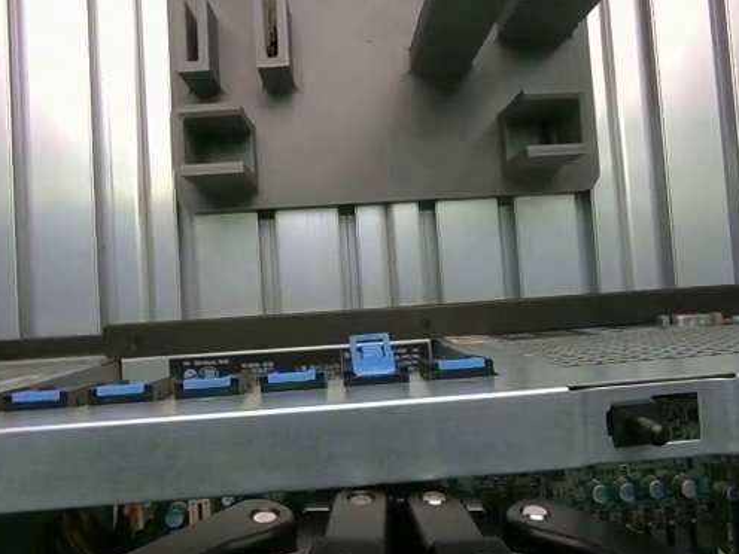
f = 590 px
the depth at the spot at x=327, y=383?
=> approximately 14.4 centimeters
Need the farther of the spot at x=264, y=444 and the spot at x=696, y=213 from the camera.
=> the spot at x=696, y=213
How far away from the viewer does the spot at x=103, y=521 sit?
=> approximately 21.9 centimeters
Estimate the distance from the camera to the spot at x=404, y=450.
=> approximately 12.0 centimeters
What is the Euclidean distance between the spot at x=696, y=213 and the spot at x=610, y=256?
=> approximately 5.1 centimeters
